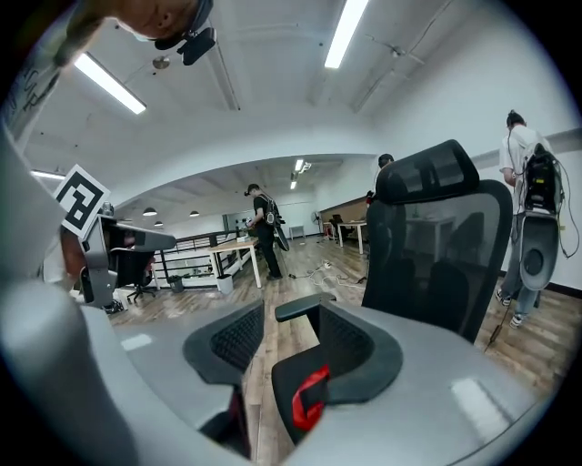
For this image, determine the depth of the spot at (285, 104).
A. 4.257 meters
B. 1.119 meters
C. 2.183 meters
C

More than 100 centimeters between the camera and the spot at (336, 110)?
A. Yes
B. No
A

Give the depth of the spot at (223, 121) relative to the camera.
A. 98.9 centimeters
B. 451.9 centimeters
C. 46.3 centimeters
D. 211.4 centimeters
D

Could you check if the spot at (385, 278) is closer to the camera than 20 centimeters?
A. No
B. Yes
A

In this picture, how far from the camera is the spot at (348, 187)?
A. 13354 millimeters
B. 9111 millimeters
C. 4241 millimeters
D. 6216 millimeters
C

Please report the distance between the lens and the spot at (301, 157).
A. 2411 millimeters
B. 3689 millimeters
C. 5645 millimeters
A

